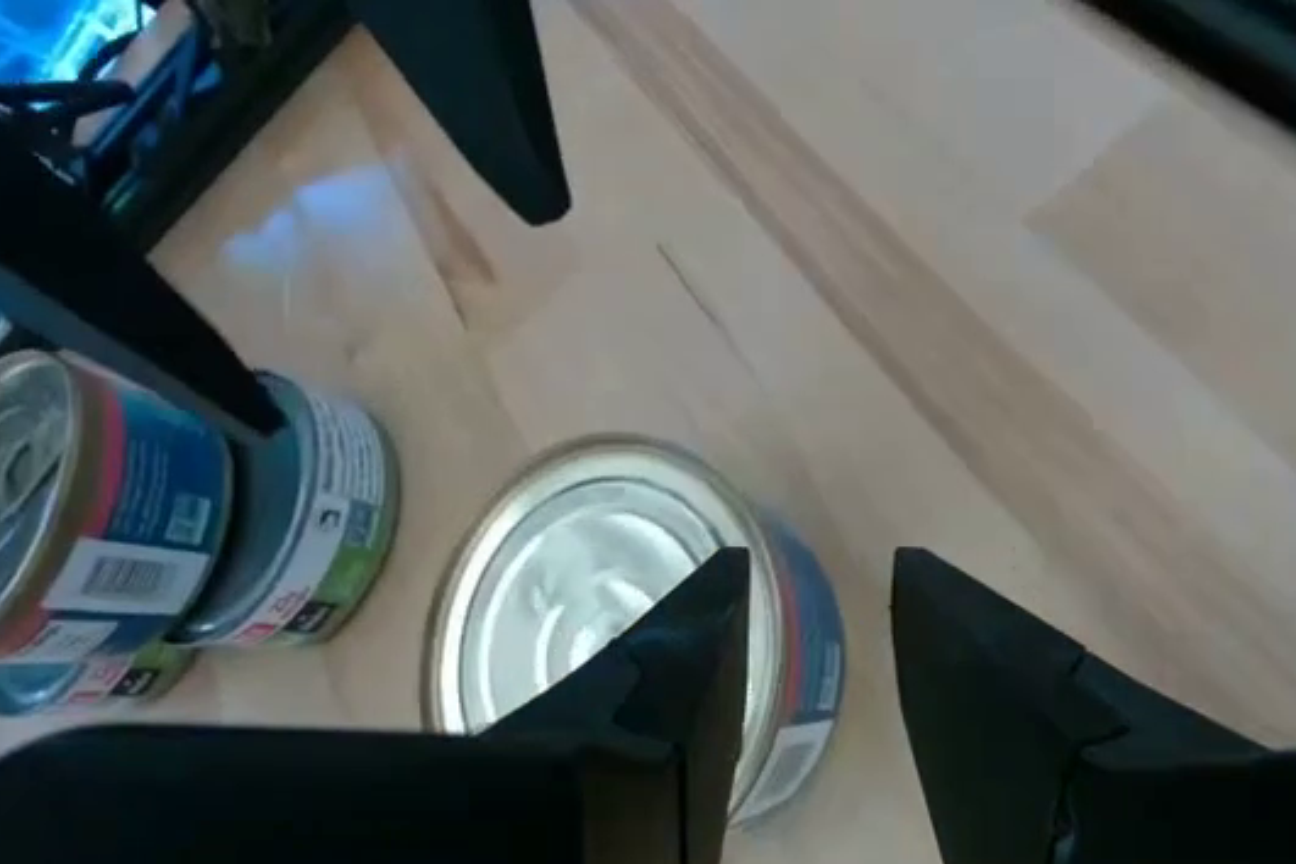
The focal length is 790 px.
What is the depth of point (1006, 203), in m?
0.185
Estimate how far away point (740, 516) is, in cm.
15.0
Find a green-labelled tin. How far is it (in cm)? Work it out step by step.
Position in the image: (306, 550)
Opposite edges: (261, 642), (344, 402)
Size in pixels = √((344 - 261)² + (642 - 402)²) = 254 px
Real size ≈ 7.4 cm
Distance from the camera = focal length · real size / size in pixels = 790 · 7.4 / 254 = 23.0 cm
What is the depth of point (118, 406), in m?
0.210
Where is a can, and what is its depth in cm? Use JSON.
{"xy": [613, 513], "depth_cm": 16.2}
